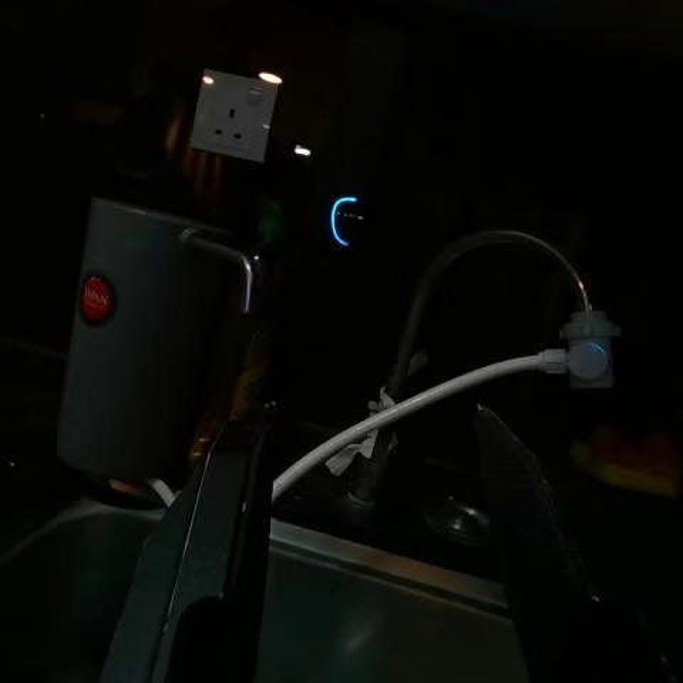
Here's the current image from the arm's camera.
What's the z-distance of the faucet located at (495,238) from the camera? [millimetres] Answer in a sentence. The camera sees the faucet located at (495,238) at a depth of 496 millimetres.
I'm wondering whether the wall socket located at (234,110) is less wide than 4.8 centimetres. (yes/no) no
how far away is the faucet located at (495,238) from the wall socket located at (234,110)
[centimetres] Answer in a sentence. The distance of the wall socket located at (234,110) from the faucet located at (495,238) is about 30.1 centimetres.
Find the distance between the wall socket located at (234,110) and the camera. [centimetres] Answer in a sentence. Relative to the camera, the wall socket located at (234,110) sits at a depth of 59.8 centimetres.
